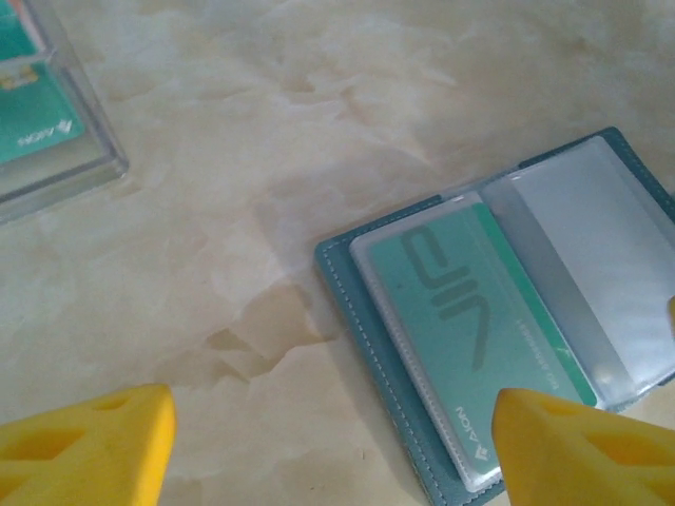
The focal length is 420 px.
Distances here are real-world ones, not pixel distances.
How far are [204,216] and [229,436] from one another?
0.080 metres

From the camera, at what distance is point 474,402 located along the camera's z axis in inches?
5.54

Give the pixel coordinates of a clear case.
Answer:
[63,158]

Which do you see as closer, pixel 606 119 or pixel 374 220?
pixel 374 220

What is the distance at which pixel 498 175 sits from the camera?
182 millimetres

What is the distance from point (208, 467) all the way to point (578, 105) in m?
0.228

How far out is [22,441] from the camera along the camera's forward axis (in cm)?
6.9

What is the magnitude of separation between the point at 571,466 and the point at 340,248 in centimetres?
10.3

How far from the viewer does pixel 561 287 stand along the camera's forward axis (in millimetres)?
159

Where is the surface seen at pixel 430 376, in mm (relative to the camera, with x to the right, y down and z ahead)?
(34, 41, 141)

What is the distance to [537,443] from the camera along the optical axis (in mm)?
75

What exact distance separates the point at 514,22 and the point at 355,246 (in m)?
0.164

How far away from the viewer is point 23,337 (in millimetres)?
138

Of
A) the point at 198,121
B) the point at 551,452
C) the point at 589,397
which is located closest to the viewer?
the point at 551,452

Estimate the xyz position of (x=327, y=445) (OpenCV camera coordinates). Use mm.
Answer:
(-1, 63, 139)

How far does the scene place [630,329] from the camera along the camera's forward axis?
0.516 feet

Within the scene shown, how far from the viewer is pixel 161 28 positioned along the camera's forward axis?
0.617 feet

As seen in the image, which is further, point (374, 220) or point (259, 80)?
point (259, 80)
